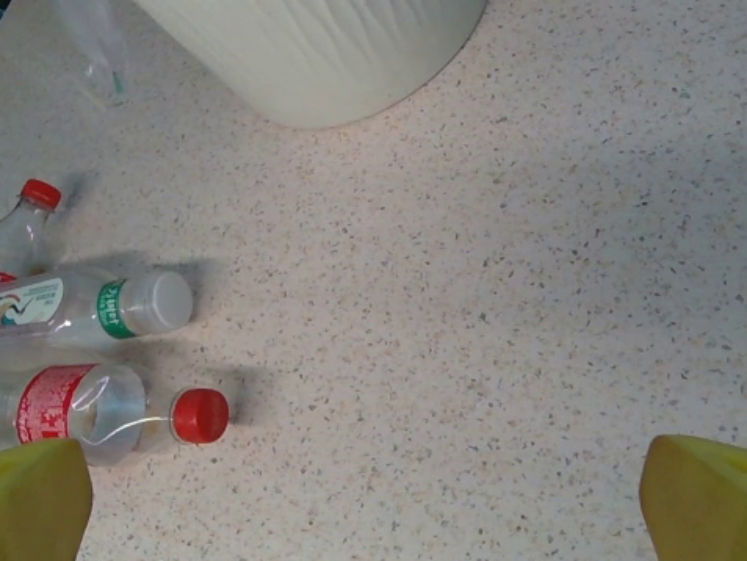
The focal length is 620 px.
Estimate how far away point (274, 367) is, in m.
0.38
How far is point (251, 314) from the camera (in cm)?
40.2
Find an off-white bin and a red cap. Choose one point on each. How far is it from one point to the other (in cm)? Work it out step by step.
Off-white bin: at (323, 11), depth ≈ 33.9 cm
Red cap: at (201, 414), depth ≈ 33.5 cm
Difference in the image plane ≈ 23.2 cm
Depth difference = 33.9 − 33.5 = 0.4 cm
Straight-line distance = √(difference in the image plane² + depth difference²) = √(23.2² + 0.4²) = 23.2 cm
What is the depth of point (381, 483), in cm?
31.5
